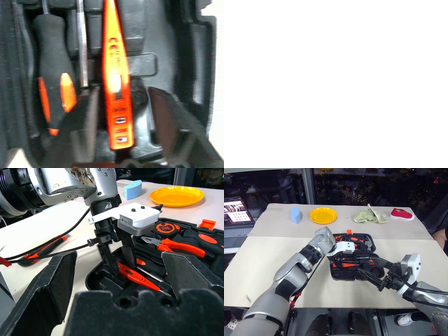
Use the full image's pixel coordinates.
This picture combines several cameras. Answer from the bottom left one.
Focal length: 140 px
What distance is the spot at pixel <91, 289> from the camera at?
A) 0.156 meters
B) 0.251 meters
B

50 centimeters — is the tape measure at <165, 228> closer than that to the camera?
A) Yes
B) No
A

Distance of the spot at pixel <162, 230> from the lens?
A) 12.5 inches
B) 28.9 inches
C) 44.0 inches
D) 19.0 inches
A

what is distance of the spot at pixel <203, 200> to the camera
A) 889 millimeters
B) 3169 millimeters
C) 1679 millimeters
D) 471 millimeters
D

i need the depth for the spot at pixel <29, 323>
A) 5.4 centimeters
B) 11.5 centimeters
A

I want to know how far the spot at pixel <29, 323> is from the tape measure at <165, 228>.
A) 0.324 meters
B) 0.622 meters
A

